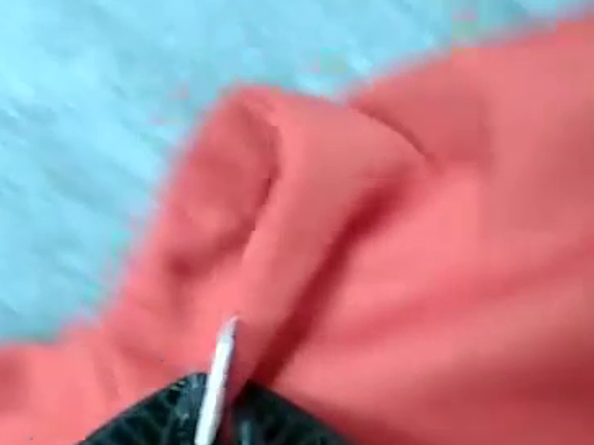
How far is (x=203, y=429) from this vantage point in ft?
0.38

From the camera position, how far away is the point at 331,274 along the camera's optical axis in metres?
0.14

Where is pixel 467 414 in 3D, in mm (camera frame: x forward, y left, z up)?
(133, -30, -34)

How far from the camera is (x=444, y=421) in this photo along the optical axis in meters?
0.13

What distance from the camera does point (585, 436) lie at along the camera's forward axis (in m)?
0.13

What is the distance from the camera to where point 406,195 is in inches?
5.82

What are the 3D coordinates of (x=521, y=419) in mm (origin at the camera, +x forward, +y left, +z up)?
(134, -40, -35)

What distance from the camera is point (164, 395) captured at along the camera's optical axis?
0.12 metres

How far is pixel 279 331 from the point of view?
14.0 cm

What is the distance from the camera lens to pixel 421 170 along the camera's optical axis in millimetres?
149

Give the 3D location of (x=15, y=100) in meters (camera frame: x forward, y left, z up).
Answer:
(0.160, 0.061, 0.026)

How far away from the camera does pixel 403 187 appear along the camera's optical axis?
0.15m
